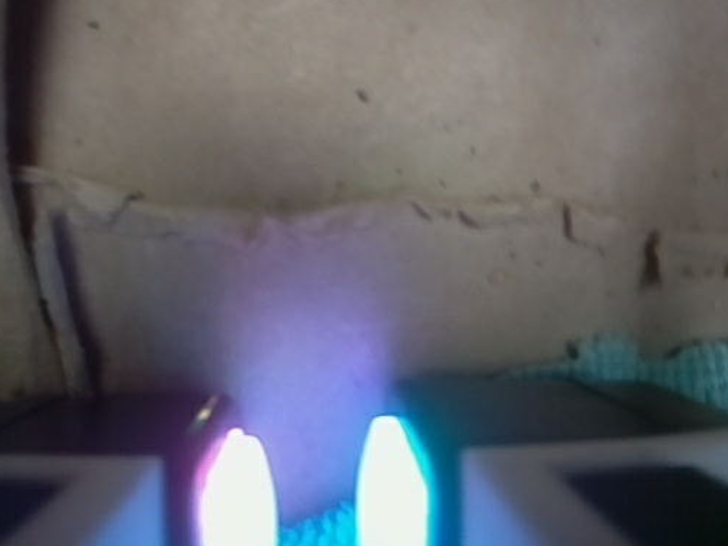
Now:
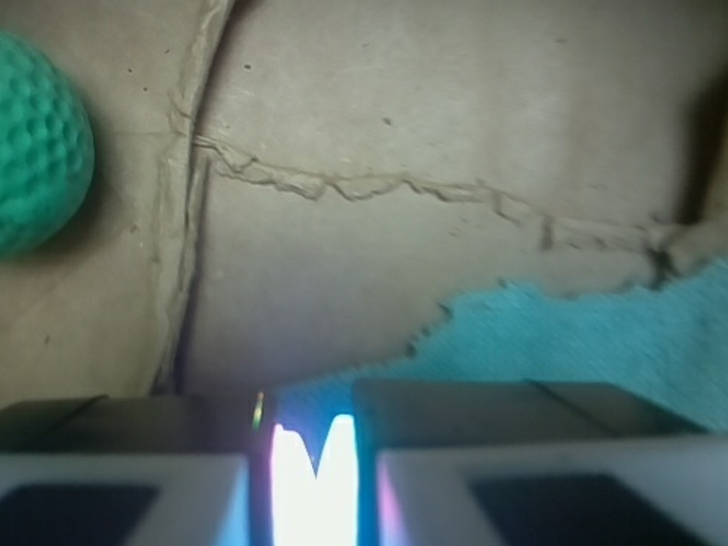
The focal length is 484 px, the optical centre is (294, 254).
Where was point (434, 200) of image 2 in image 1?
[458, 229]
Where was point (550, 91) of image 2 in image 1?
[641, 14]
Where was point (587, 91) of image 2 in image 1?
[697, 11]
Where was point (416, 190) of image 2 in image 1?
[425, 215]
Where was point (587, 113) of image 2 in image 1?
[701, 49]
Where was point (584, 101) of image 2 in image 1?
[695, 29]
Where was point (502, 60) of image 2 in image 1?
out of view
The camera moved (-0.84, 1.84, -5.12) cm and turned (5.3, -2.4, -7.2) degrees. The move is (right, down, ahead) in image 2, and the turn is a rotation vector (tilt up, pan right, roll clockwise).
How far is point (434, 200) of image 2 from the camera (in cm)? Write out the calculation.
In image 1: (458, 229)
Lens distortion: small
With the camera's turn undone = (458, 229) rotated by (-5.3, 2.4, 7.2) degrees = (480, 296)
Shift in y = 296 - 200 = 96 px
Pixels from centre = 296 - 254 = 42 px
Depth = (focal length · move down - pixels from centre · move ahead) / shift = (484 · 1.84 - 42 · (-5.12)) / 96 = (890.56 - (-215.04)) / 96 = 1105.6 / 96 = 11.5 cm
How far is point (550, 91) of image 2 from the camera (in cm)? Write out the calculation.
In image 1: (641, 14)
Lens distortion: too large to triangulate
Depth ≈ 11.2 cm
